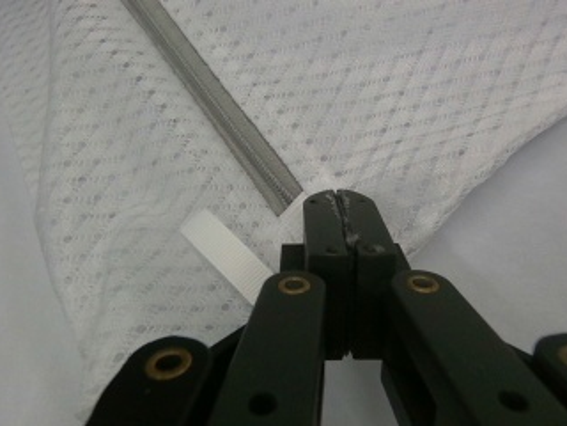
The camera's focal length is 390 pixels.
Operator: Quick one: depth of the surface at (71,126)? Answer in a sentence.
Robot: In this image, the depth of the surface at (71,126) is roughly 0.156m.
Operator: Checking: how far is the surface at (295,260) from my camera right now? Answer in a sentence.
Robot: The surface at (295,260) has a depth from the camera of 0.087m.
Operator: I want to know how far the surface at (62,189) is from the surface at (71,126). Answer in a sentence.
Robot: A string stretched from the surface at (62,189) to the surface at (71,126) would measure 0.032m.
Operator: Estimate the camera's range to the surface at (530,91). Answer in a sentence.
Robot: Along the camera's viewing axis, the surface at (530,91) is 0.119m out.
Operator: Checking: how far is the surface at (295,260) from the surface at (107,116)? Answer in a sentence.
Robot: The 3D distance between the surface at (295,260) and the surface at (107,116) comes to 0.107m.
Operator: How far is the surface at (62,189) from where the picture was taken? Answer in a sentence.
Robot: Relative to the camera, the surface at (62,189) sits at a depth of 0.138m.
